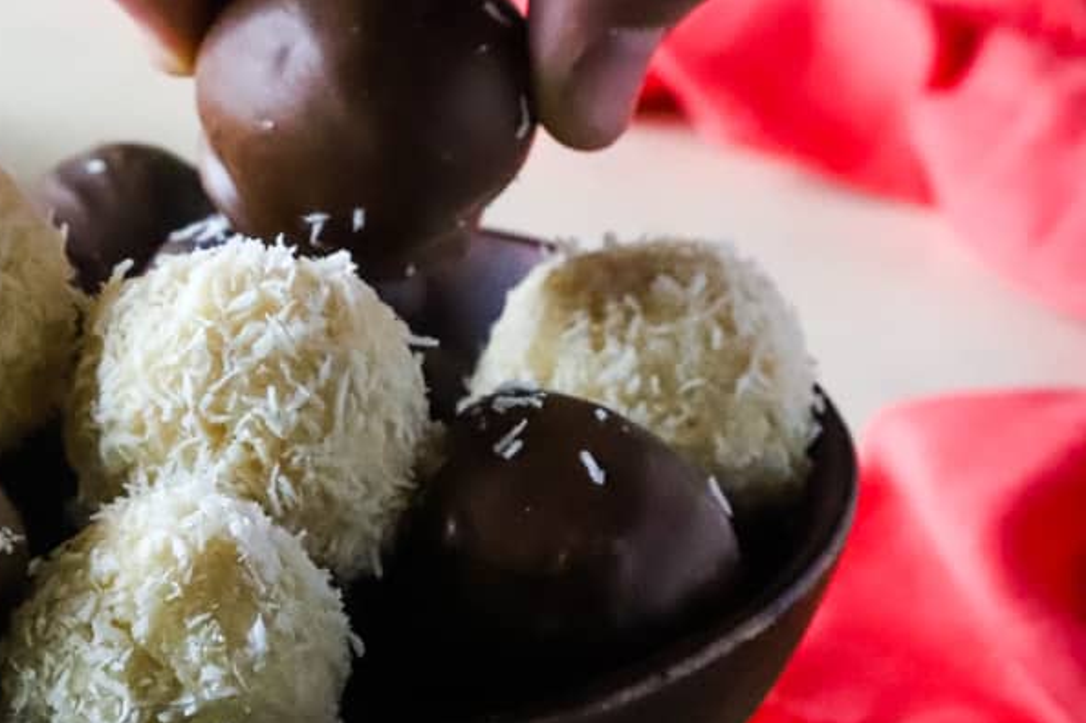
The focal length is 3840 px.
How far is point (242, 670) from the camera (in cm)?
35.9
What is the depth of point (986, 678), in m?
0.49
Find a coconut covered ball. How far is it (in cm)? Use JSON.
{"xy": [257, 394], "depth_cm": 37.9}
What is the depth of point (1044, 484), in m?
0.52
